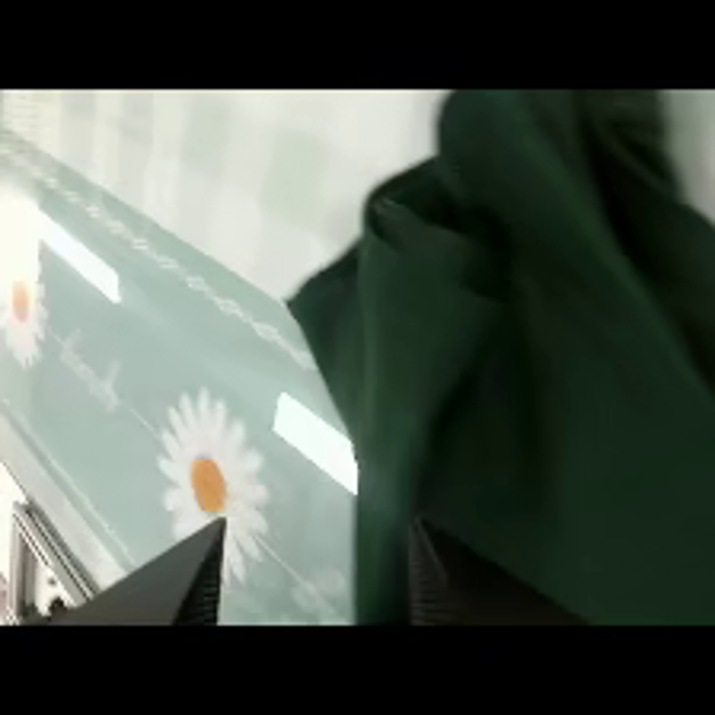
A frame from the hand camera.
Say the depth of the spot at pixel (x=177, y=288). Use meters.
That's 0.468m.

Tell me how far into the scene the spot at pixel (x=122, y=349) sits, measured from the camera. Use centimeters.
Estimated at 54.2cm.

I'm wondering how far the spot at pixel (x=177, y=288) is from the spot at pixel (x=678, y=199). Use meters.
0.312m or so.

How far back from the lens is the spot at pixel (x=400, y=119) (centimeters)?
Around 30.4cm.

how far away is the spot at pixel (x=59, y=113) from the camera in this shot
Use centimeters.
Approximately 57.4cm.

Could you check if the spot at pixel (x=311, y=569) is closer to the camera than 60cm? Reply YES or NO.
YES

